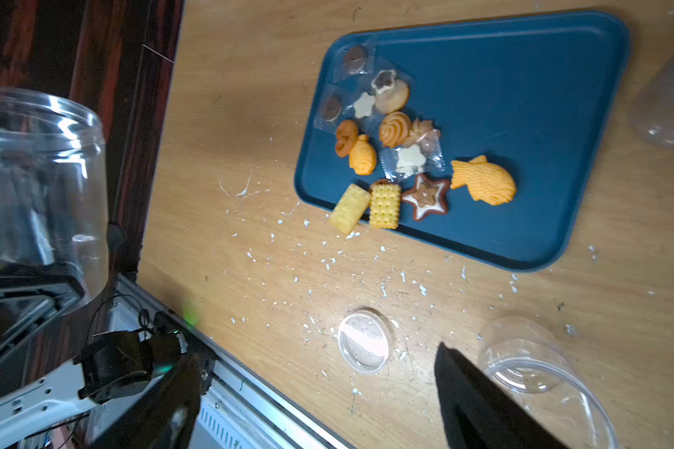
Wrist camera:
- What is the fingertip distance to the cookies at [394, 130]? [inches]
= 10.6
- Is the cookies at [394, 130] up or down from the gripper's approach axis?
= up
